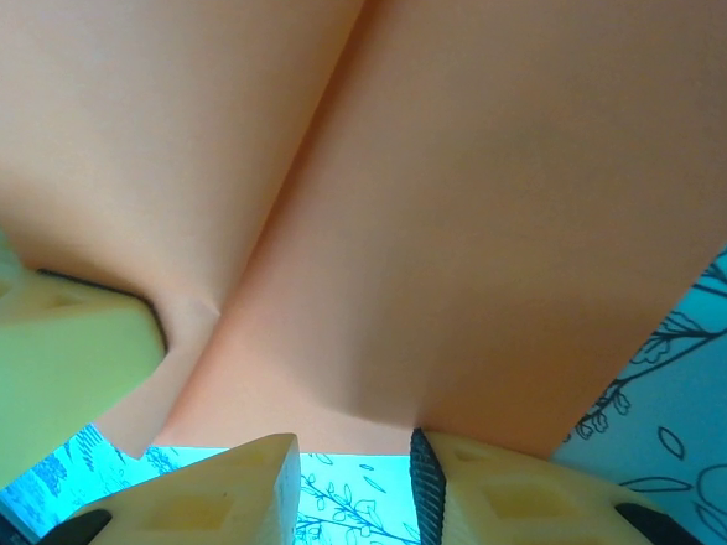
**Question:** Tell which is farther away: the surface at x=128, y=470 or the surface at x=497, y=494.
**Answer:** That would be the surface at x=128, y=470.

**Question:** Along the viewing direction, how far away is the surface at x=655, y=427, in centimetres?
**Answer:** Somewhere near 7 centimeters.

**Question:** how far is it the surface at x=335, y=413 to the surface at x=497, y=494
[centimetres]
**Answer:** I get 4 centimeters.

